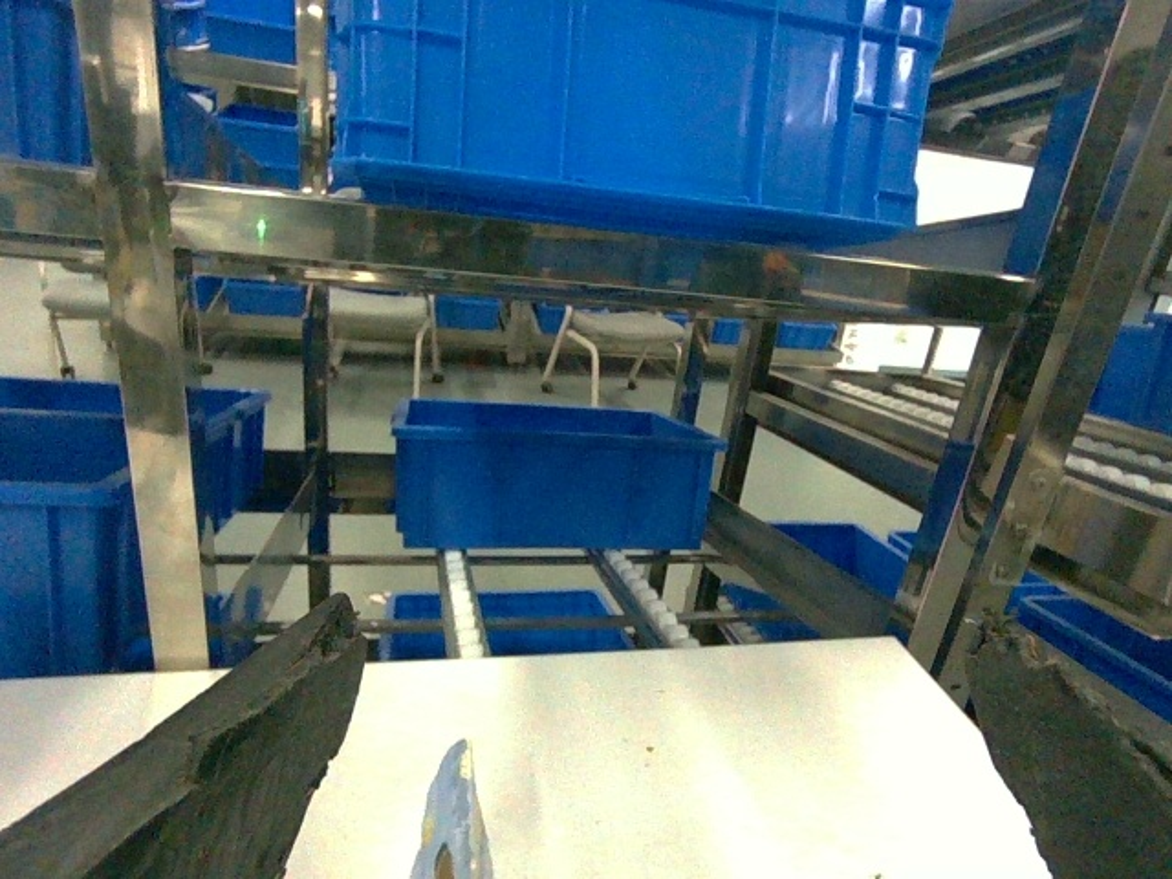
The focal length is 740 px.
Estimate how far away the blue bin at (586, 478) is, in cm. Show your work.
Physical size ≈ 45.3 cm
Edge pixels: (396, 472), (709, 483)
Size in pixels = √((709 − 396)² + (483 − 472)²) = 313 px
Distance = focal length × physical size ÷ size in pixels = 740 × 45.3 ÷ 313 = 107.1 cm
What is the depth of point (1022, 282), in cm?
58.6
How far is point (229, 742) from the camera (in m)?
0.07
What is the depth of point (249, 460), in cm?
115.4
